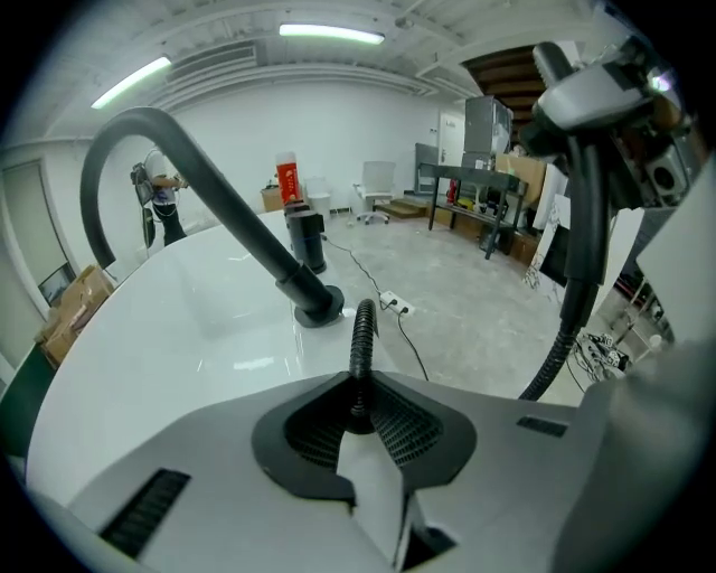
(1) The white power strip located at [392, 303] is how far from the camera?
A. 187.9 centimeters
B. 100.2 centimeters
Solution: B
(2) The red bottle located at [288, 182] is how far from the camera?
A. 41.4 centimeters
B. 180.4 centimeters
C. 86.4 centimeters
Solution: A
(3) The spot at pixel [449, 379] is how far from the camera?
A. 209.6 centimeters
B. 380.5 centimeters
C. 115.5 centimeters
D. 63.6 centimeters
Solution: D
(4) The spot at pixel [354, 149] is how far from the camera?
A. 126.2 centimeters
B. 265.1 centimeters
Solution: B
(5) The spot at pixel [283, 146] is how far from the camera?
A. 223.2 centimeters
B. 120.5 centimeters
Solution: A
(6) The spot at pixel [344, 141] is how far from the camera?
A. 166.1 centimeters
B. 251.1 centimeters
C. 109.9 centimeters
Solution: B
